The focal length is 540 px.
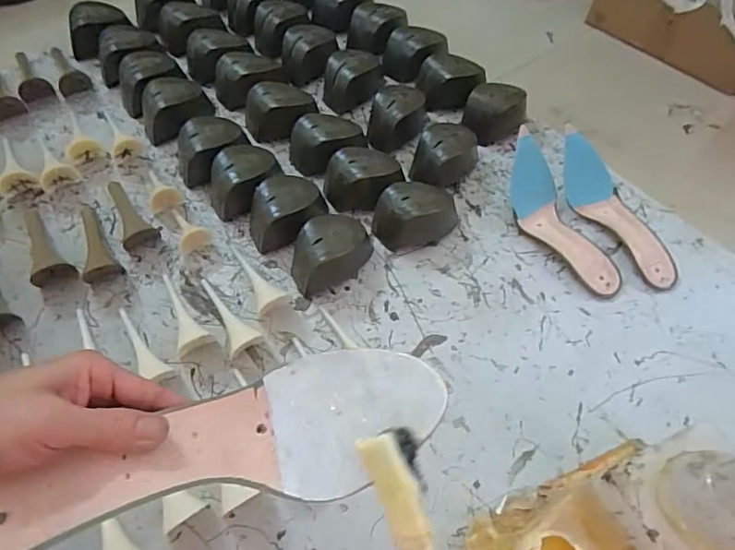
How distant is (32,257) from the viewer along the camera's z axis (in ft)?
2.228

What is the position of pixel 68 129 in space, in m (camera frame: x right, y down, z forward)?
(-0.456, -0.222, 0.816)

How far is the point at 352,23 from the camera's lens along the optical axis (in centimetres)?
92.4

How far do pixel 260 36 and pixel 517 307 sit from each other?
655mm

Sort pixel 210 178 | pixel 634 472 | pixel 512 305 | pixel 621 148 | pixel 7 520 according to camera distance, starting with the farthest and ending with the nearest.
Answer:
1. pixel 621 148
2. pixel 210 178
3. pixel 512 305
4. pixel 634 472
5. pixel 7 520

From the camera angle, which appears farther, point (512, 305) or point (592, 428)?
point (512, 305)

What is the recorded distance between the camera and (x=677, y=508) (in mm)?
388

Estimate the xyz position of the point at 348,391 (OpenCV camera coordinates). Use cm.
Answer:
(-1.1, 7.0, 32.1)

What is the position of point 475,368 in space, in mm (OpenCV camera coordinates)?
(122, 106, 606)

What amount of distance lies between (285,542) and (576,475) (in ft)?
0.955

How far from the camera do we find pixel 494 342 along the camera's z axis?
624 millimetres

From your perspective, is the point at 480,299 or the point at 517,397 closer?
the point at 517,397

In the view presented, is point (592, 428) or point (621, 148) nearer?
point (592, 428)

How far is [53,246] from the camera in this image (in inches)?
26.78

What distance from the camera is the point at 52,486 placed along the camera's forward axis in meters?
0.287

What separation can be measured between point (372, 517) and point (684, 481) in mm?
269

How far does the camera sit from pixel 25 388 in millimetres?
284

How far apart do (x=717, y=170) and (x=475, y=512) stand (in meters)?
0.635

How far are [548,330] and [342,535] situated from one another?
1.066 ft

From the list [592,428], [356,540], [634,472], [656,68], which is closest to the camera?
[634,472]

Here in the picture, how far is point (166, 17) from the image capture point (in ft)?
2.948

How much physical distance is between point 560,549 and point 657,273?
0.375 m

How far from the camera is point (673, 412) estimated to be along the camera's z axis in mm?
579
